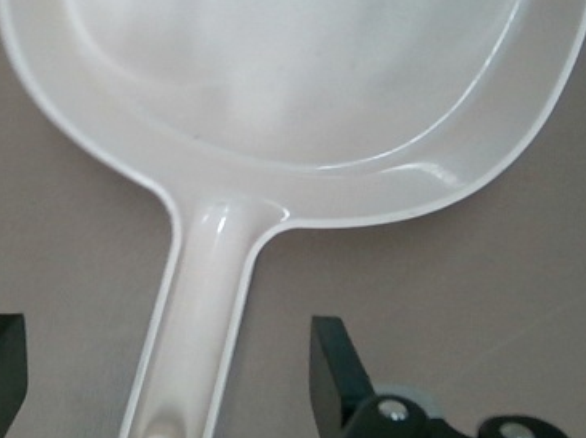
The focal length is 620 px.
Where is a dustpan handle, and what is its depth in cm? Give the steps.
Position in the image: (216, 242)
Edge pixels: (144, 344), (229, 365)
Apparent size = √((229 − 144)² + (365 − 344)²) = 88 px
True size ≈ 3.6 cm
Depth = focal length × true size / apparent size = 620 × 3.6 / 88 = 25.4 cm
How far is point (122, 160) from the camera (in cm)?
24.0
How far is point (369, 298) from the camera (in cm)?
27.5
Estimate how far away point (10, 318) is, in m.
0.151
